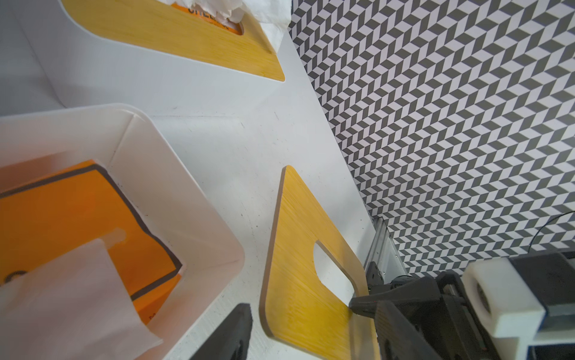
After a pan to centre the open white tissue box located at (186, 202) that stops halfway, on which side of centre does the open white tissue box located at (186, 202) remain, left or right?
left
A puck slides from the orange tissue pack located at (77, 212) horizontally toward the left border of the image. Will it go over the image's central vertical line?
no
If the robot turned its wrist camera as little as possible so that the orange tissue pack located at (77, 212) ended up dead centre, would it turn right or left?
left
